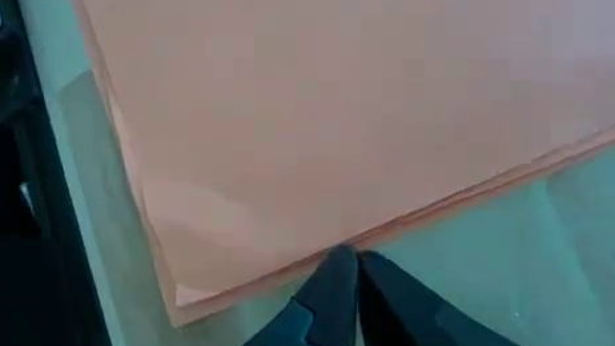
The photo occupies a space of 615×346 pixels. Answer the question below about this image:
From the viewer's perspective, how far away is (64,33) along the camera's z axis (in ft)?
0.553

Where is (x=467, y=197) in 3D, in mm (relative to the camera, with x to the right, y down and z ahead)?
(40, 6, 106)

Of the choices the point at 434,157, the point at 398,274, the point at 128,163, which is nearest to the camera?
the point at 398,274

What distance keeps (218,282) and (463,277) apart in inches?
2.81

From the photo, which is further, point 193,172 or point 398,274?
point 193,172

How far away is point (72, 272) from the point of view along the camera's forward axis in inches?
6.32

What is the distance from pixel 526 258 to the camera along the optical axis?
0.327 feet

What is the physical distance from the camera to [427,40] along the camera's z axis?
0.112 metres

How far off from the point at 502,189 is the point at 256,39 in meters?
0.082

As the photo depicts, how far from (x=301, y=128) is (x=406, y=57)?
34 mm

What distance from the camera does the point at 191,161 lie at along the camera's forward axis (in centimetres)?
13.8

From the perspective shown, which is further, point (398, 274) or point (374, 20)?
point (374, 20)

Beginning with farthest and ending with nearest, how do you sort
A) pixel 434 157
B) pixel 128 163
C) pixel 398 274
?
pixel 128 163
pixel 434 157
pixel 398 274

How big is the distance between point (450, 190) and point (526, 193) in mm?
17

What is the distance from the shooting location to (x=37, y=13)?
17.5 cm

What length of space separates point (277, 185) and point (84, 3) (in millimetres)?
104

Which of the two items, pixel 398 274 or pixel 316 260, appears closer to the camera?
pixel 398 274

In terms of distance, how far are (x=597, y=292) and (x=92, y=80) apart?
0.170 m

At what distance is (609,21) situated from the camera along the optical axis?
3.80 inches

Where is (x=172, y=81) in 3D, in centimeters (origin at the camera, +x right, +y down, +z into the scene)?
(-4.4, -3.0, 14.3)

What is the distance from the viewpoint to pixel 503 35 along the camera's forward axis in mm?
105

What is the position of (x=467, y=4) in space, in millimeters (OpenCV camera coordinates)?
(41, -43, 109)

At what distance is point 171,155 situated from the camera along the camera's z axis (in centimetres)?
14.1
